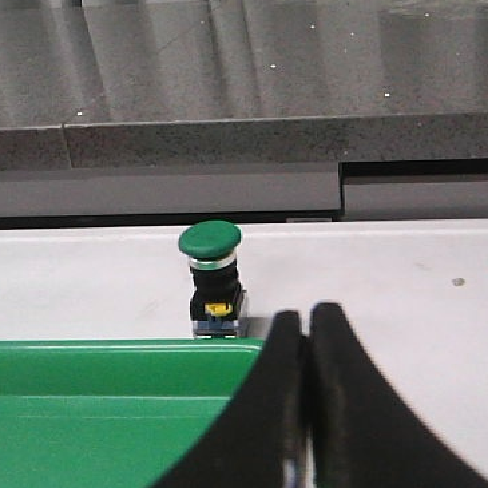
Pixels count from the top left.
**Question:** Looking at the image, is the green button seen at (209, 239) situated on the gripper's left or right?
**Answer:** Going by the photo, left.

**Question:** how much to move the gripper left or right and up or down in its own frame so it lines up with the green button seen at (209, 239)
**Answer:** You'd move 6 centimetres to the left and 10 centimetres down.

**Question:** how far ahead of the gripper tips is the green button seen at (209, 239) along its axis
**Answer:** That'd be 26 centimetres.

